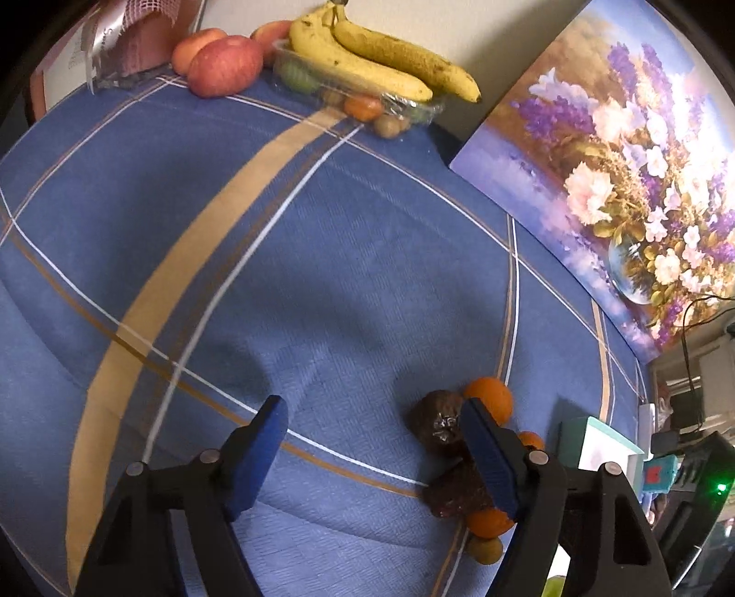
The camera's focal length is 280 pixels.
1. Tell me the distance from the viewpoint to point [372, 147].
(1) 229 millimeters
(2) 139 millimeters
(1)
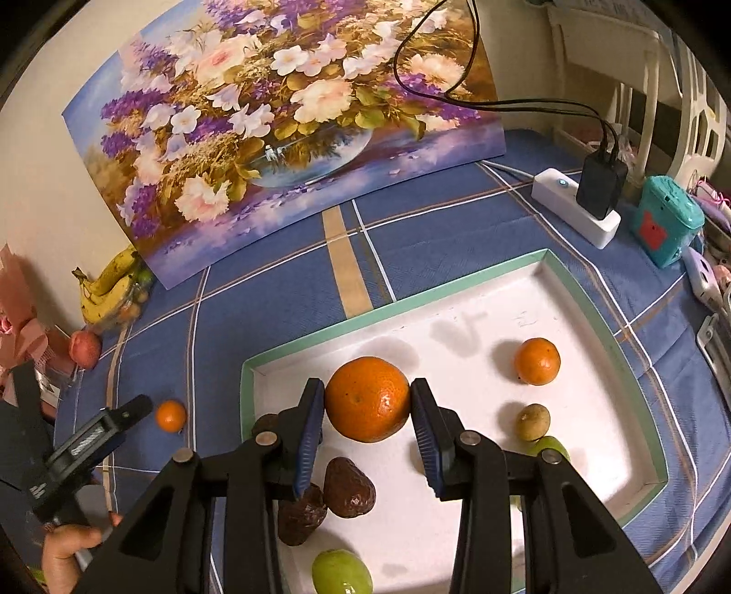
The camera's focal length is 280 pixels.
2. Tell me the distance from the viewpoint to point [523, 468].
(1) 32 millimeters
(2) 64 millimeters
(2)
